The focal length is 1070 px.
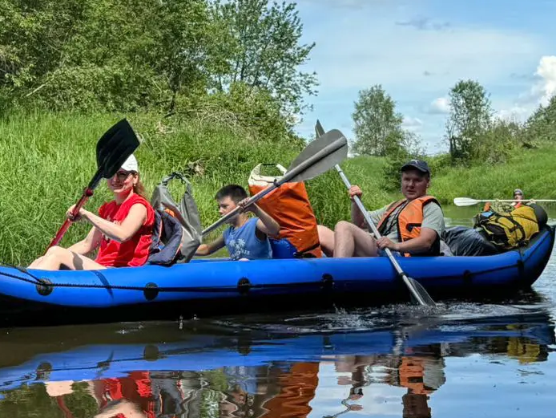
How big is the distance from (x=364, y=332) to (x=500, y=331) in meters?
0.97

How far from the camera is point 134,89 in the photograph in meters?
26.5

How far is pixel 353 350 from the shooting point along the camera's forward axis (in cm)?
676

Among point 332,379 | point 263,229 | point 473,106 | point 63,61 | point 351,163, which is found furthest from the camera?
point 473,106

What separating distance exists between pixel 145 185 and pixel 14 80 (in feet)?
26.7

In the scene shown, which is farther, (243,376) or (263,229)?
(263,229)

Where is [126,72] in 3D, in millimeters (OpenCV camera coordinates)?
(-3530, -3182, 24702)

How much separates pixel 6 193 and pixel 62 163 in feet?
5.48

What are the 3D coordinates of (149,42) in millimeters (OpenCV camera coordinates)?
(-3721, -4796, 30609)

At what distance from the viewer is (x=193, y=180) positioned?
48.5 ft

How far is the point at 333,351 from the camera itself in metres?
6.72

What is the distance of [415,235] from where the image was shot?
9119 millimetres

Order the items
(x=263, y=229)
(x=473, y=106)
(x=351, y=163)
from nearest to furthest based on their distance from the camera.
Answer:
1. (x=263, y=229)
2. (x=351, y=163)
3. (x=473, y=106)

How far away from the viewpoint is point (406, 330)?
299 inches

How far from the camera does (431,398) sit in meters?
5.21

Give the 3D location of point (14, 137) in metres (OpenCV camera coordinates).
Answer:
(-3.66, -0.99, 14.58)

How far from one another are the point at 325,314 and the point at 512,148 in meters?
36.5

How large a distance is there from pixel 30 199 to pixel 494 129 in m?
37.3

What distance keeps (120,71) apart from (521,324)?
15243mm

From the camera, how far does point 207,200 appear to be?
13095 millimetres

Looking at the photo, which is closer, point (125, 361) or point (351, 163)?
point (125, 361)

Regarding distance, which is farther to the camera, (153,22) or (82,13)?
(153,22)

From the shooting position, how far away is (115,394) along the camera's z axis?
5.24 metres
